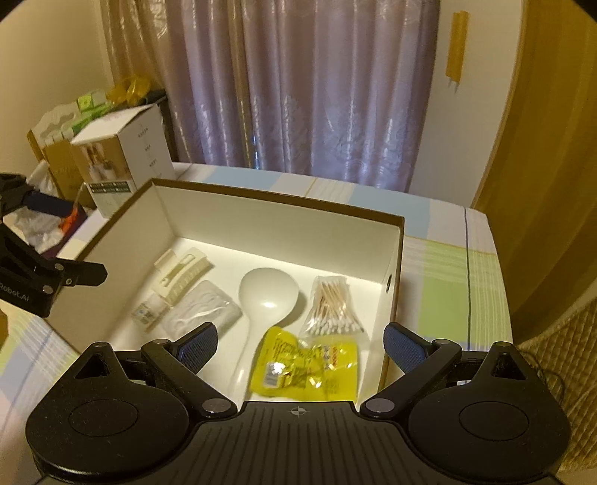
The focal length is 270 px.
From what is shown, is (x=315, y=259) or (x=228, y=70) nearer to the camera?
(x=315, y=259)

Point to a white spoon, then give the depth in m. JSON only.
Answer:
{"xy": [269, 295], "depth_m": 0.332}

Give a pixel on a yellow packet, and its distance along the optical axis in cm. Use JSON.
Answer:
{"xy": [306, 368], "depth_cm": 27.8}

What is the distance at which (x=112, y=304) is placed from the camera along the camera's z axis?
12.44 inches

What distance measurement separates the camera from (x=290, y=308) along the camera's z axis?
1.050 feet

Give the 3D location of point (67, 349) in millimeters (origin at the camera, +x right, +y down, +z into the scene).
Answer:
(-342, 135, 292)

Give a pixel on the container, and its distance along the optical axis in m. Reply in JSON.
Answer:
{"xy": [209, 190], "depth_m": 0.331}

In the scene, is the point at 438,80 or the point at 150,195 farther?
the point at 438,80

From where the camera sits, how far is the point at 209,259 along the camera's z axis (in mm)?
395

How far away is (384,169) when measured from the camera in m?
1.33

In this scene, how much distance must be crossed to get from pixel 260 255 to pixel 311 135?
1158mm

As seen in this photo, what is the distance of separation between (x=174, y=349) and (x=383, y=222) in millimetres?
250

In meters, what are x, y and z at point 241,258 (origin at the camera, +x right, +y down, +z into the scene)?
(-0.080, 0.001, 0.394)

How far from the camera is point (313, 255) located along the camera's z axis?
0.36 meters

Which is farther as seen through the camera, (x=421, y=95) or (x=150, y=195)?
(x=421, y=95)

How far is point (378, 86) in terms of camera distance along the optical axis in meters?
1.03

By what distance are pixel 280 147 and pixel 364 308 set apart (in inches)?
50.70

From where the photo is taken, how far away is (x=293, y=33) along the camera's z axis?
3.090 feet

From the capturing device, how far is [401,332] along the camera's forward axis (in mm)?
111

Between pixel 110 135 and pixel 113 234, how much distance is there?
0.17m
